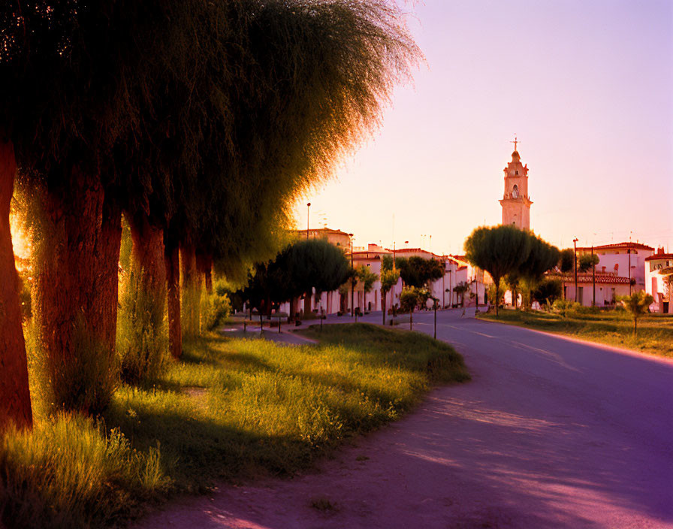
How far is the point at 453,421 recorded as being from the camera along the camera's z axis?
32.4 feet

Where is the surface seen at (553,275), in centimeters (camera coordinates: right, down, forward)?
(2878, 145, 7938)

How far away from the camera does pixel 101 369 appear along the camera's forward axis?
282 inches

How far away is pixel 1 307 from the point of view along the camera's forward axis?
512 cm

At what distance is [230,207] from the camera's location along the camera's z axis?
10.4 metres

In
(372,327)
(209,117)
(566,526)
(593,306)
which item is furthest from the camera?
(593,306)

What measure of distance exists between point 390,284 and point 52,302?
185 feet

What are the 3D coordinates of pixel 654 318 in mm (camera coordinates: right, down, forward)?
(26094, 4406, 49031)

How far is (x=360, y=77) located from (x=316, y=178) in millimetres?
1952

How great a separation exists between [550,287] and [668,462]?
6749cm

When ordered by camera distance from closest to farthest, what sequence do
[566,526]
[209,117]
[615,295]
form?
1. [566,526]
2. [209,117]
3. [615,295]

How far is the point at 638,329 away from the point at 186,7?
34499 mm

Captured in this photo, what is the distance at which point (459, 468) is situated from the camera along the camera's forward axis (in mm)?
6832

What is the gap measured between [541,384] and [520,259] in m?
40.1

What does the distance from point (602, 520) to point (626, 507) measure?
563mm

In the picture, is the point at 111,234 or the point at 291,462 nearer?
the point at 291,462

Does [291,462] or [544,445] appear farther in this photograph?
[544,445]

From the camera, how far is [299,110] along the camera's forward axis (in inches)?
310

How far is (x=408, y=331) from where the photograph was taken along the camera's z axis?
2855 centimetres

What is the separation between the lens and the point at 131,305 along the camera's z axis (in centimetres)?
1045

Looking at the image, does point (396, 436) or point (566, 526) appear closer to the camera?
point (566, 526)

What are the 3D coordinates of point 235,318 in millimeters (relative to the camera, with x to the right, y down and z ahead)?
(-8451, 4555, 50000)

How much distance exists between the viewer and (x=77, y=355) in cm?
707
